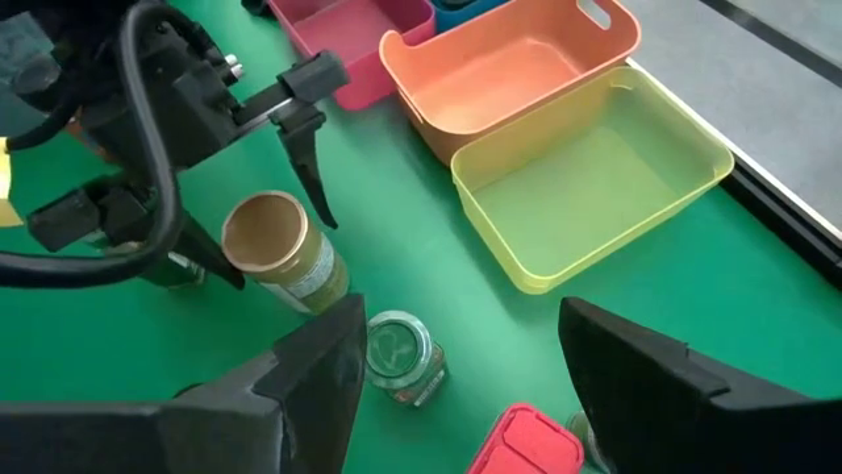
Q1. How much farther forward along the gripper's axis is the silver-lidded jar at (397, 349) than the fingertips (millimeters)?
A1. 107 millimeters.

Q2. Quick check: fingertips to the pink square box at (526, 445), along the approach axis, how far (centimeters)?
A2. 8.5 centimeters.

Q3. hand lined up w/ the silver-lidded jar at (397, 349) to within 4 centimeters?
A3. No.

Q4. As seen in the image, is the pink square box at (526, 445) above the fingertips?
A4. No.

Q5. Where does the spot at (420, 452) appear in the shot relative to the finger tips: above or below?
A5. Below.

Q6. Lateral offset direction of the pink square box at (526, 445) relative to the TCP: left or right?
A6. Right.

